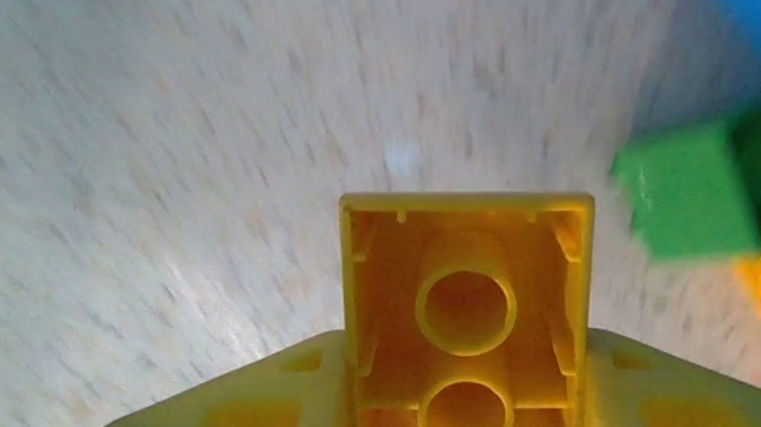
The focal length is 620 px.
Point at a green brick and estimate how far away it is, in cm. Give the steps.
Position in the image: (710, 189)
Edge pixels: (687, 129), (725, 257)
Size in the image = √((725 - 687)² + (257 - 129)²) = 134 px
Actual size ≈ 3.1 cm
Distance = focal length × actual size / size in the image = 620 × 3.1 / 134 = 14.3 cm
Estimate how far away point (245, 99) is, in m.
0.171
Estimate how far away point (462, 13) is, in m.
0.168
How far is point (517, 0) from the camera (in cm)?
16.8
